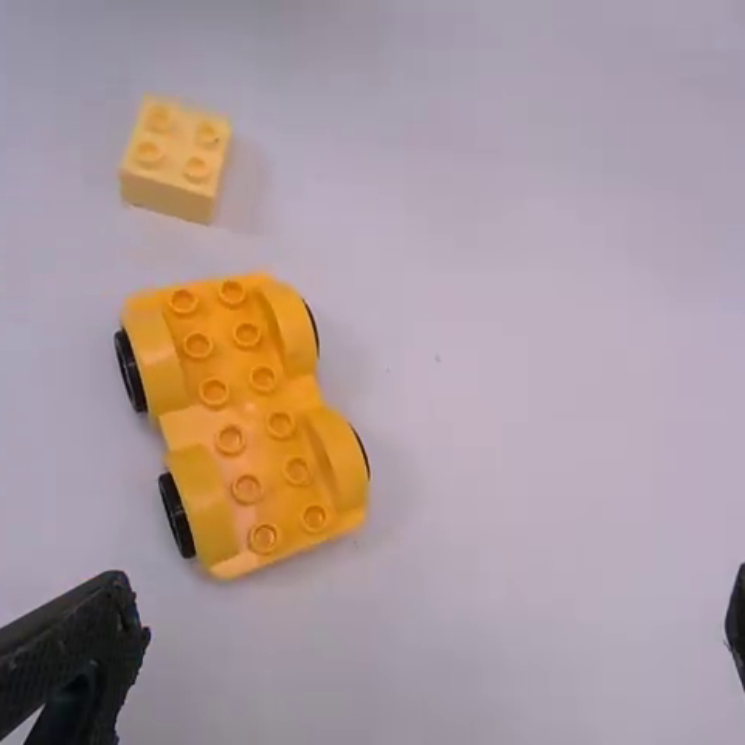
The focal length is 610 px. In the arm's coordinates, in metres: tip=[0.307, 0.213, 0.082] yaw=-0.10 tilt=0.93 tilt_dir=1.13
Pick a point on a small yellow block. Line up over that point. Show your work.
Small yellow block: pixel (173, 160)
Going straight down, the gripper lands at: (285, 624)
Gap right in the image ≈ -0.057 m
Gap up in the image ≈ 0.152 m
Image right, in the arm's axes = (cos(yaw), sin(yaw)) = (cos(-0.10), sin(-0.10)) = (0.995, -0.100)
Image up, in the arm's axes = (-sin(yaw), cos(yaw)) = (0.100, 0.995)
Move = gap right × image right + gap up × image up = -0.057 × (0.995, -0.100) + 0.152 × (0.100, 0.995) = (-0.042, 0.157) m
Target = tip + move = (0.307, 0.213) + (-0.042, 0.157) = (0.265, 0.370) m
Distance to move = √((-0.042)² + 0.157²) = 0.163 m
Already lined up (within 0.02 m)? 0.163 ≥ 0.02, so no
